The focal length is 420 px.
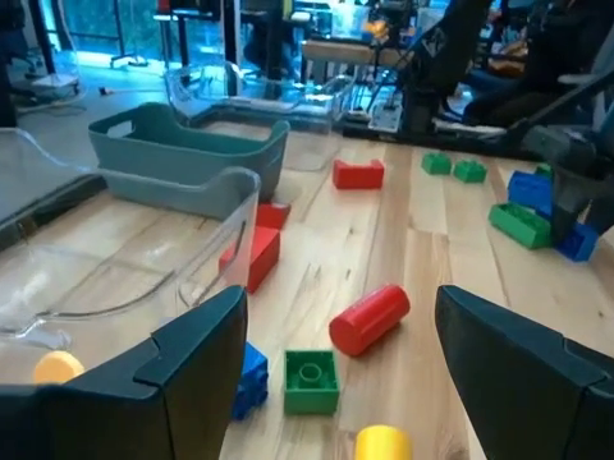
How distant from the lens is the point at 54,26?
398.6 centimetres

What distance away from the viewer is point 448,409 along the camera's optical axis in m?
0.247

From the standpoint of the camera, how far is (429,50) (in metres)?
0.629

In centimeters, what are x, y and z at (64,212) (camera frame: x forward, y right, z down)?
(43.4, -25.6, -1.8)

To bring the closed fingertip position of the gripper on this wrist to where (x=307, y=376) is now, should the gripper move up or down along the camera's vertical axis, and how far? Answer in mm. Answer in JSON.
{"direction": "down", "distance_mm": 69}

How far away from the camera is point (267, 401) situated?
0.246 m

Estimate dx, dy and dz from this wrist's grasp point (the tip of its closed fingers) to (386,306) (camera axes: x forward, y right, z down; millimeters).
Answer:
(185, 47, 34)

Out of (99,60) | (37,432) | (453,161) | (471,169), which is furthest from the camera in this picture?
(99,60)

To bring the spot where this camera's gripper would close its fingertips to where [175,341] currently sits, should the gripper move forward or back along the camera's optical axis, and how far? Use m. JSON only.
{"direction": "back", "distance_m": 0.038}

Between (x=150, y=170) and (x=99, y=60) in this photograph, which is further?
(x=99, y=60)

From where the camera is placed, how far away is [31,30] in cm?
376.9

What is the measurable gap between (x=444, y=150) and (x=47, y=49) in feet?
14.435

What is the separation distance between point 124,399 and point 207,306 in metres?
0.042

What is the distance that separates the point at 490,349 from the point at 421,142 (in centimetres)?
67.0

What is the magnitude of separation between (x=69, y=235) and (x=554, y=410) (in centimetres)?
42.8

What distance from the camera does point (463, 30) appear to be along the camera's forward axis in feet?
1.960

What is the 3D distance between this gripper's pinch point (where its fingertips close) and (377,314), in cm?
18.6

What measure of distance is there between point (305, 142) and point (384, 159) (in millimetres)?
130

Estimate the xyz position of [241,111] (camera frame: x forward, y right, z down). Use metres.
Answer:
(0.723, -0.115, -0.206)

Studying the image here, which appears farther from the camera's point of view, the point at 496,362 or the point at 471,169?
the point at 471,169

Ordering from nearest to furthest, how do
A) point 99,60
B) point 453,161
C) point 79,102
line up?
point 453,161 → point 79,102 → point 99,60

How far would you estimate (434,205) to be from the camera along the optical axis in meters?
0.503

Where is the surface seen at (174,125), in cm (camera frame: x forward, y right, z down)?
(55.0, -17.6, -13.8)

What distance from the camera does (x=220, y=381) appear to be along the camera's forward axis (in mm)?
82

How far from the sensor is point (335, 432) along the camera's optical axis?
0.231 meters

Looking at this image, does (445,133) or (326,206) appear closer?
(326,206)

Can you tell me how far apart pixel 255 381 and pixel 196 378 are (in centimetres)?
17.2
